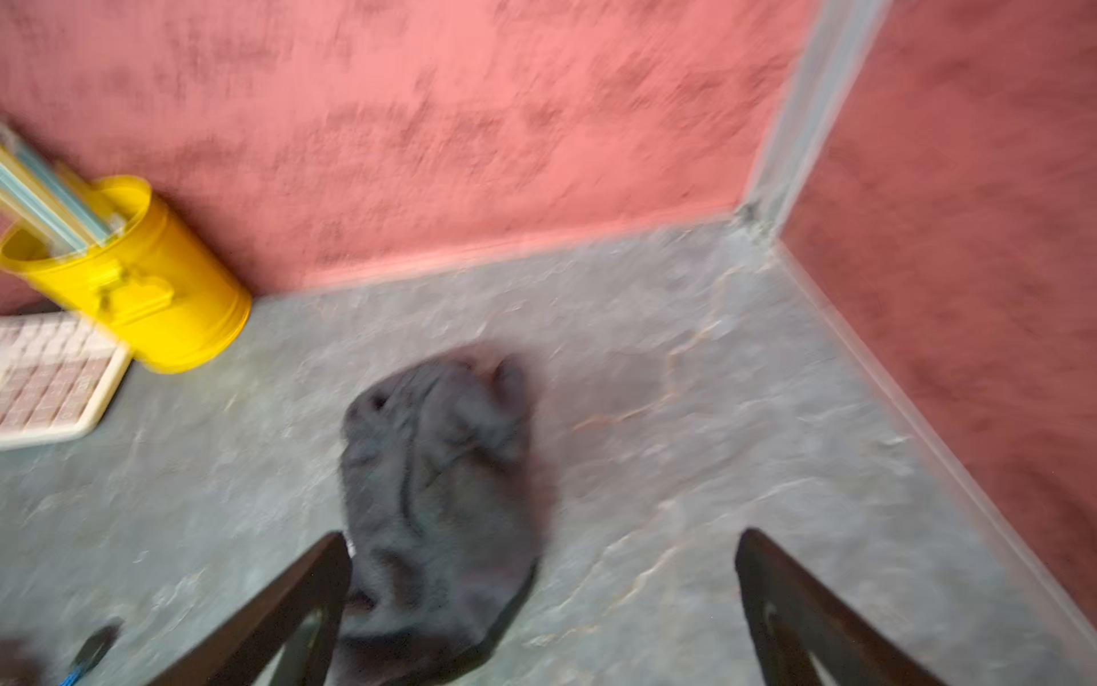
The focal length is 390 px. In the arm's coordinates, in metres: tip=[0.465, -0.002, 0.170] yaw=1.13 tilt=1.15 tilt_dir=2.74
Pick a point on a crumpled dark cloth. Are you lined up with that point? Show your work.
Crumpled dark cloth: pixel (439, 475)
Spot straight below the gripper: (567, 628)
Gap right in the picture ~ -0.076 m
Gap up in the picture ~ 0.070 m
Picture right, in the arm's axes = (cos(yaw), sin(yaw)) = (cos(1.13), sin(1.13)) = (0.427, 0.904)
Picture up, in the arm's axes = (-sin(yaw), cos(yaw)) = (-0.904, 0.427)
Move = gap right * picture right + gap up * picture up = -0.076 * (0.427, 0.904) + 0.070 * (-0.904, 0.427) = (-0.096, -0.039) m
Target = tip + move = (0.465, -0.002) + (-0.096, -0.039) = (0.369, -0.041) m
Length of the move = sqrt((-0.096)**2 + (-0.039)**2) = 0.104 m
Lined up (within 0.02 m)? 0.104 >= 0.02, so no
